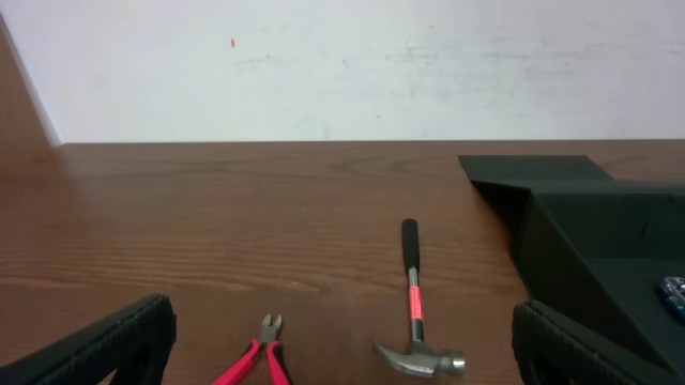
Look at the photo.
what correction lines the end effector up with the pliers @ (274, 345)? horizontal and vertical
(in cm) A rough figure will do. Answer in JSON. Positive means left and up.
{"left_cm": 5, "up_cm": -15}

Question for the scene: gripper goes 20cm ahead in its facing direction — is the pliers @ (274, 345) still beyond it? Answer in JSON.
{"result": false}

